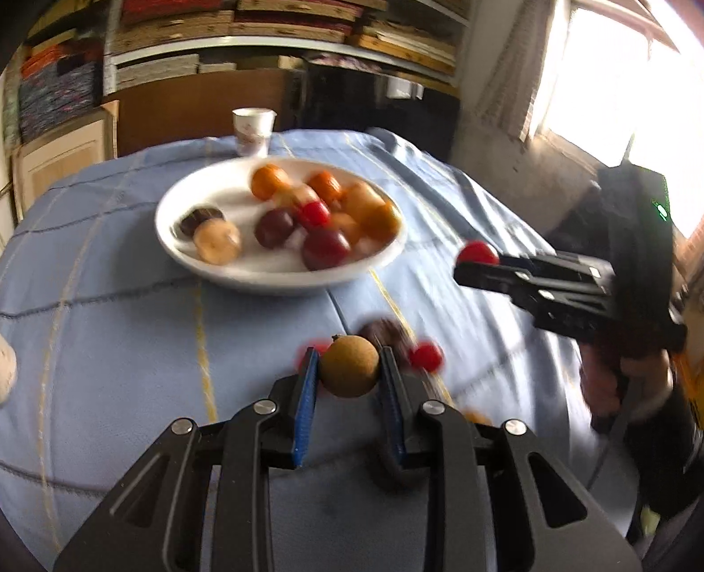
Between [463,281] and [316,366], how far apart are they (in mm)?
118

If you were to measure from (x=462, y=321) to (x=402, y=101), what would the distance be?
54.76 inches

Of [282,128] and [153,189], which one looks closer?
[153,189]

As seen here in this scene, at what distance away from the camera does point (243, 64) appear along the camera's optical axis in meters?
0.907

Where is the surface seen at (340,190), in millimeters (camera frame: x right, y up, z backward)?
(-13, 108, -299)

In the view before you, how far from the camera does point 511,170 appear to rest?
1269 millimetres

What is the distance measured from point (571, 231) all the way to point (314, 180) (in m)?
1.251

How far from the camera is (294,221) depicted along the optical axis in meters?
0.236

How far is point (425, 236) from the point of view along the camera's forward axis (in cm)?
33.6

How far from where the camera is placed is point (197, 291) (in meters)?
0.202

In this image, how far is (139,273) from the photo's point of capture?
199mm

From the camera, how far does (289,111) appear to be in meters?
1.085

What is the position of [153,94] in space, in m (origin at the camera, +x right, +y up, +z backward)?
(-0.841, 0.825, -0.712)

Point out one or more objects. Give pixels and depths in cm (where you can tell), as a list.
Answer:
- round tan fruit [349,366]: 11.0 cm
- white oval plate [262,273]
- white paper cup [253,131]: 39.0 cm

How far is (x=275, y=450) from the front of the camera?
6.3 cm

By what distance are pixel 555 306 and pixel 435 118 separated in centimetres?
161.1

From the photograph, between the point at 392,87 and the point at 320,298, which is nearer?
the point at 320,298

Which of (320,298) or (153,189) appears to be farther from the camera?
(153,189)
